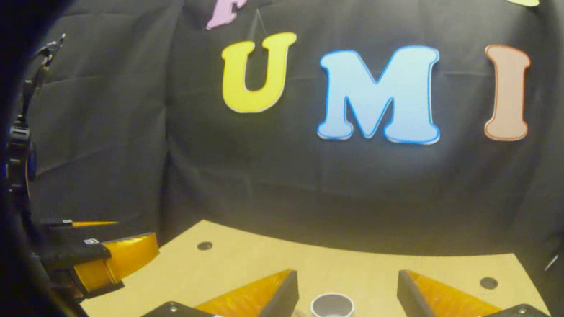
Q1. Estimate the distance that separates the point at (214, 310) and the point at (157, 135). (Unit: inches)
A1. 43.0 inches

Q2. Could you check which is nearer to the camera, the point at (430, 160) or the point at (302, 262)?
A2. the point at (430, 160)

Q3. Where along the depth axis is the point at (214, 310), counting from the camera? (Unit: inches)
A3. 3.4 inches

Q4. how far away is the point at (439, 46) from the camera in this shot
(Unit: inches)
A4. 17.2 inches

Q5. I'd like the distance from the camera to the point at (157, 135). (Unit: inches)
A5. 39.0 inches

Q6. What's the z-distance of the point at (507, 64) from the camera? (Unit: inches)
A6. 13.3 inches

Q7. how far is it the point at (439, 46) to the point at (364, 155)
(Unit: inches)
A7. 16.4 inches

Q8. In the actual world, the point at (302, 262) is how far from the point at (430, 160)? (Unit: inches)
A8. 19.8 inches

